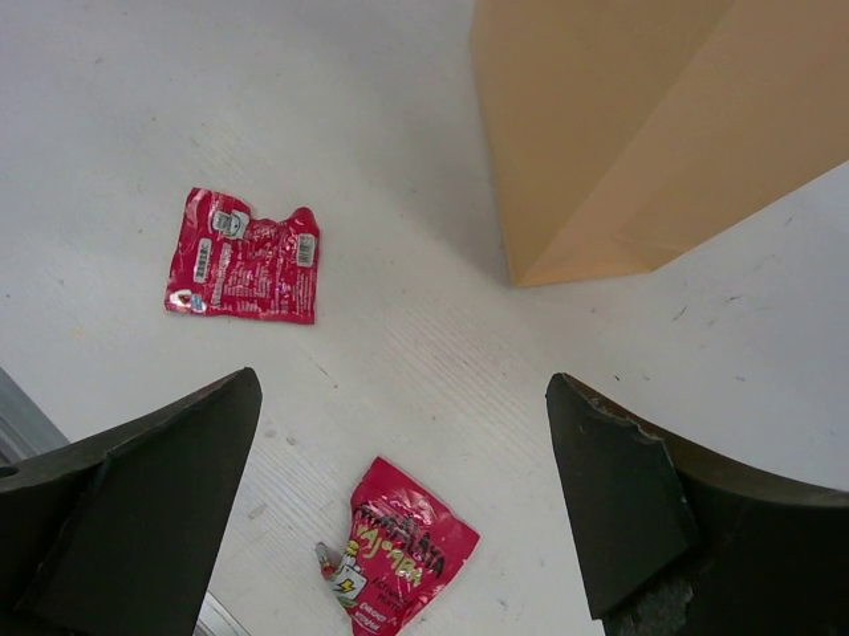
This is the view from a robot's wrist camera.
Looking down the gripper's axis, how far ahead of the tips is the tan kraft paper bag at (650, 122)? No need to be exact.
9 cm.
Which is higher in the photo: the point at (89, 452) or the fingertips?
The fingertips.
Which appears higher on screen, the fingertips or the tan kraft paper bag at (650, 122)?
The tan kraft paper bag at (650, 122).
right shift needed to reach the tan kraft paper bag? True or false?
True.
